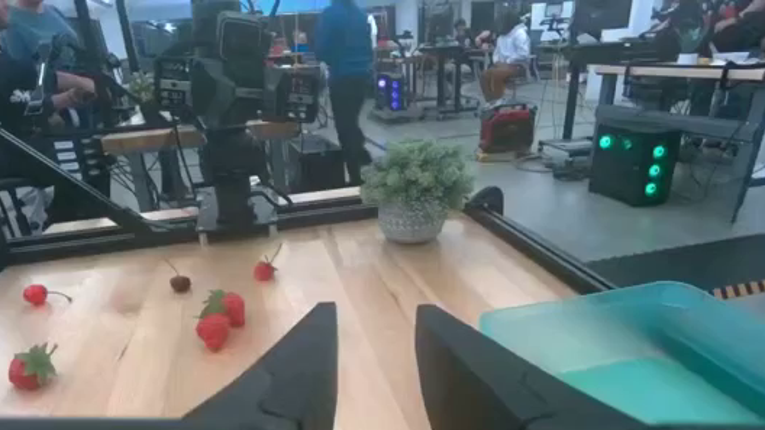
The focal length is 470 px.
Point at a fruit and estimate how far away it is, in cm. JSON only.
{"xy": [31, 364], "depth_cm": 41.2}
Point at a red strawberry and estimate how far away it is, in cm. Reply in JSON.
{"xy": [213, 323], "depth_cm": 45.8}
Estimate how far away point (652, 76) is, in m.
3.314
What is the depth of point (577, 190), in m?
3.747
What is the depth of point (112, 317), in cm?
53.4
